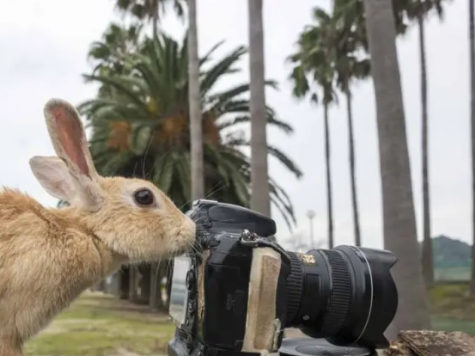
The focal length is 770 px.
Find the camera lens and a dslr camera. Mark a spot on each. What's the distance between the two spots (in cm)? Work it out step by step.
Camera lens: at (342, 295), depth: about 70.2 cm
Dslr camera: at (270, 303), depth: about 64.9 cm
Gap across the image: about 7.4 cm
Depth gap = 70.2 - 64.9 = 5.3 cm
Distance = sqrt(gap across the image^2 + depth gap^2) = sqrt(7.4^2 + 5.3^2) = 9.1 cm
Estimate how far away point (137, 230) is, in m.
0.69
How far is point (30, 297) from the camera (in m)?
0.64
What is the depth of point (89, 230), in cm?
68.8
